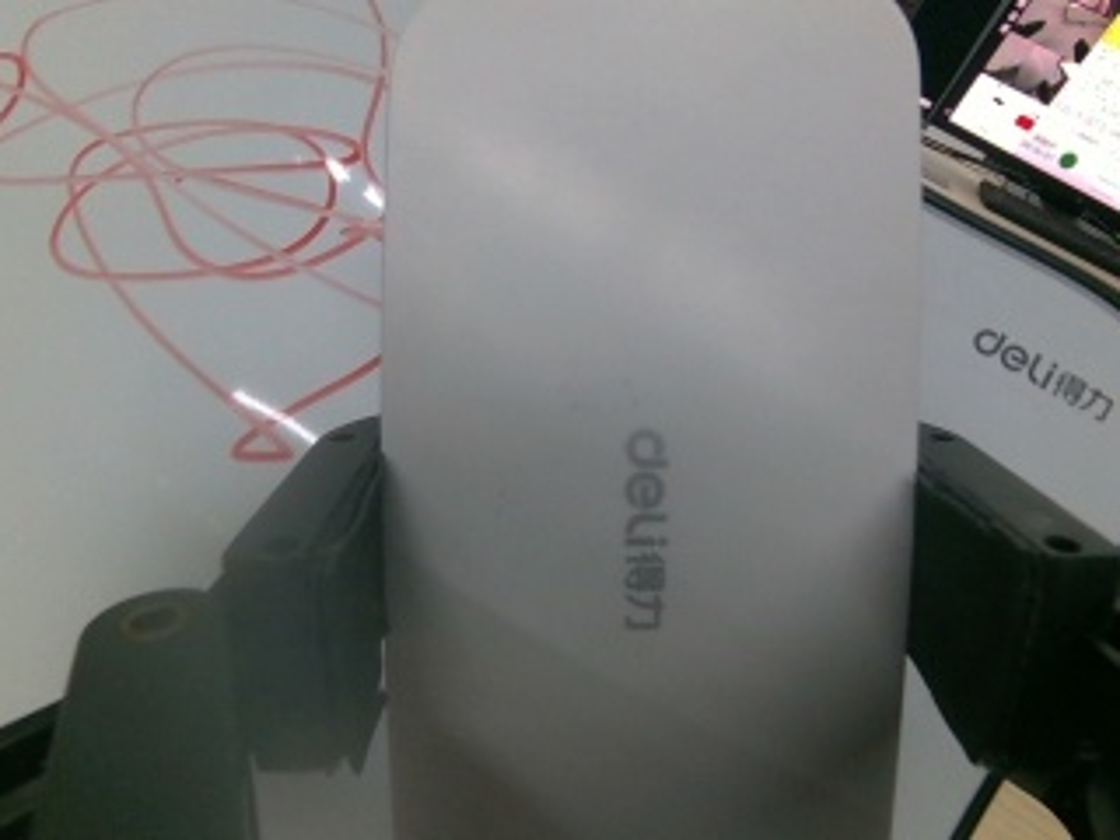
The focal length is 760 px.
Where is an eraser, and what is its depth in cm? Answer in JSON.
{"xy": [645, 351], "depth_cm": 8.2}
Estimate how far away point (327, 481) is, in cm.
8.2
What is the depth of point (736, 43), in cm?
8.3
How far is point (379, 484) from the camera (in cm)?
8.5
